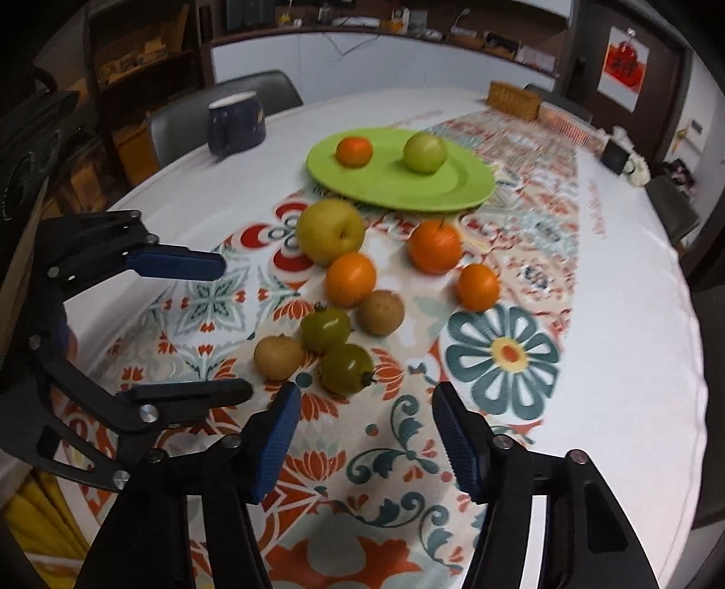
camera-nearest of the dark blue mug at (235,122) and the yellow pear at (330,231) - the yellow pear
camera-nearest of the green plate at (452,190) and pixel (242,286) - pixel (242,286)
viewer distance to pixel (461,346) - 17.6 cm
